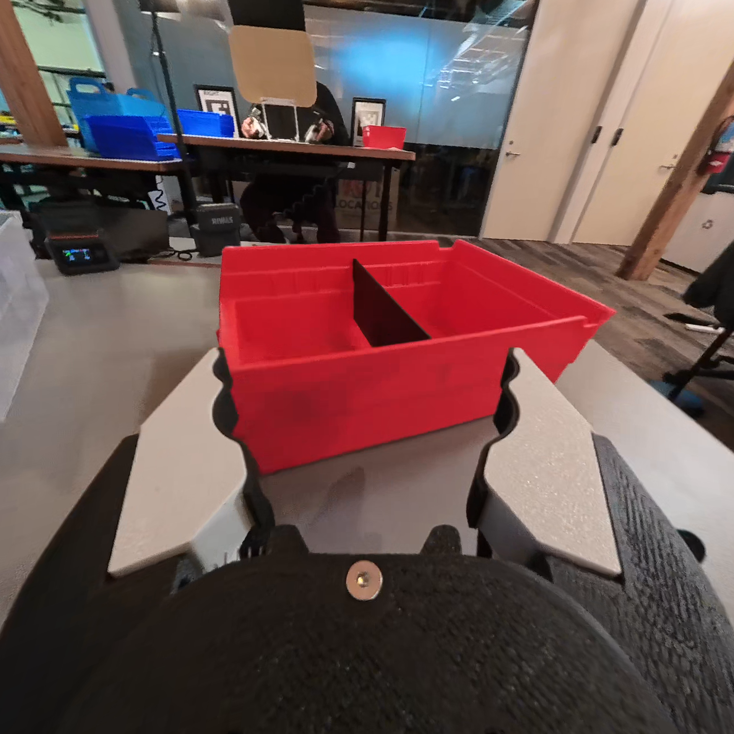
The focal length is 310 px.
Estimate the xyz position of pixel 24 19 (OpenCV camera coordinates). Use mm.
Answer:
(-2951, -2991, 2652)

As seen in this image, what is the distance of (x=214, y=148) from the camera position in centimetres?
149.1

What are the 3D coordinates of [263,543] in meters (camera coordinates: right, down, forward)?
(-0.058, 0.099, 0.173)

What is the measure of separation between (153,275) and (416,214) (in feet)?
12.574

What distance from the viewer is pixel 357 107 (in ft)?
7.245

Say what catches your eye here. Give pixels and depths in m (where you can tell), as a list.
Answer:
- small red bin (383, 137): 1.714 m
- grey table (99, 357): 0.316 m
- desk (286, 149): 1.444 m
- black divider (381, 314): 0.298 m
- clear plastic container (16, 302)

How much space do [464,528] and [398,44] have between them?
13.621 feet

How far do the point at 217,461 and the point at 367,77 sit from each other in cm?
410.9

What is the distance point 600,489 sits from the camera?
2.69 inches

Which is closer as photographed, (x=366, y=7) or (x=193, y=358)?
(x=193, y=358)

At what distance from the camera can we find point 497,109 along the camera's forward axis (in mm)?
3217

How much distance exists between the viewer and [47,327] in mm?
354

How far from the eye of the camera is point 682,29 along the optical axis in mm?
2865

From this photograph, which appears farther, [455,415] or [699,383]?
[699,383]

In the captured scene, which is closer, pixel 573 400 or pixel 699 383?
pixel 573 400

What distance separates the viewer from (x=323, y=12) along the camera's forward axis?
9.019 ft

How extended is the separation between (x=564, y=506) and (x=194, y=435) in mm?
91

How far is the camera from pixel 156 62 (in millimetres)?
2840
